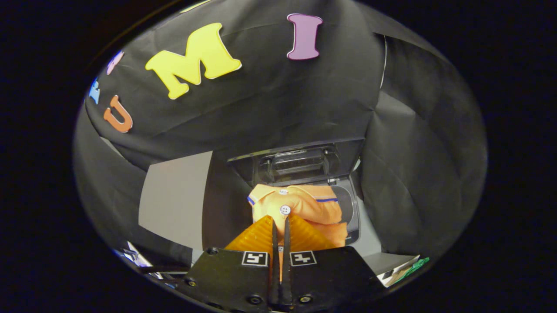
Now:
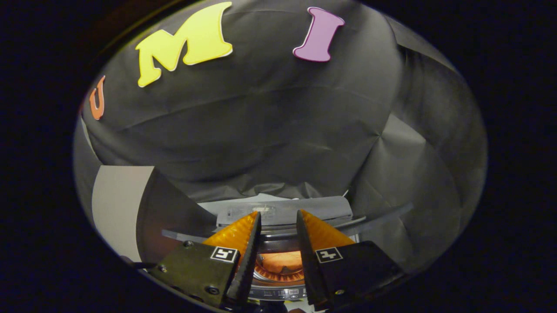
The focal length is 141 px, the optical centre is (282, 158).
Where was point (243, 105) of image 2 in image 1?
[259, 100]
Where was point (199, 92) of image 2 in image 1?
[223, 96]
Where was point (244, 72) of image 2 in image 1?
[254, 77]
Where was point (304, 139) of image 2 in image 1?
[313, 118]
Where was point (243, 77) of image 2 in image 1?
[254, 80]
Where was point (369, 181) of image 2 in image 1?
[372, 149]
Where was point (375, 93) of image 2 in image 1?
[363, 76]
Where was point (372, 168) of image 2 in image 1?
[372, 138]
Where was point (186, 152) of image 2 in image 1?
[218, 142]
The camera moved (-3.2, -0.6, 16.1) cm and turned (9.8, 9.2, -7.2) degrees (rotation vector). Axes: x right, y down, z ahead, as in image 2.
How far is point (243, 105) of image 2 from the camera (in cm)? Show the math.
Same point in image 1: (259, 100)
Lens distortion: too large to triangulate
Depth ≈ 44.6 cm
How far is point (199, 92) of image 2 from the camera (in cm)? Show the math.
Same point in image 1: (223, 96)
Lens distortion: too large to triangulate
Depth ≈ 34.2 cm
